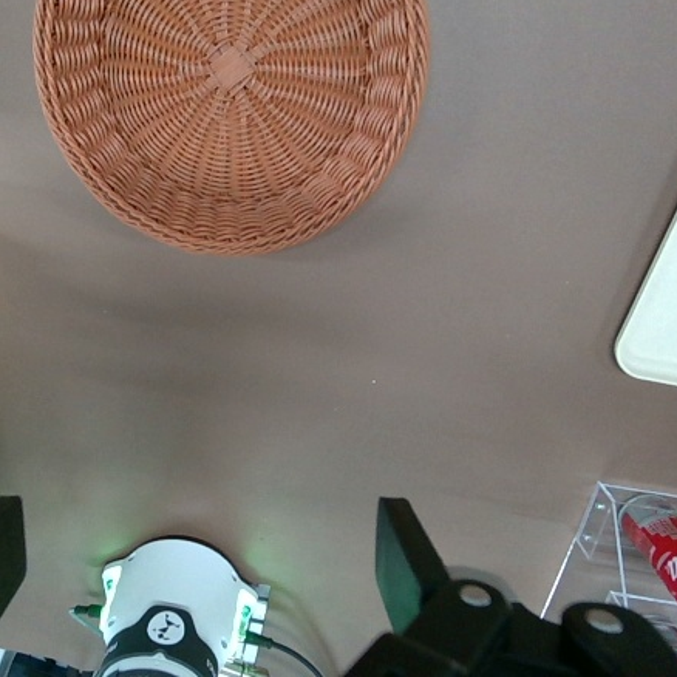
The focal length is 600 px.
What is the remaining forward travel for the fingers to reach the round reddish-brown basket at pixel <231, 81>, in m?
0.365

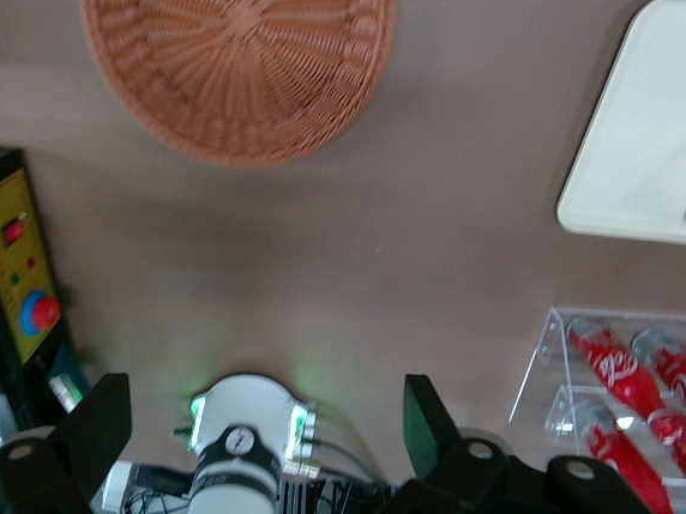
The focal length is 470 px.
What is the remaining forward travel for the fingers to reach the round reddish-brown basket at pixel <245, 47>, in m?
0.365

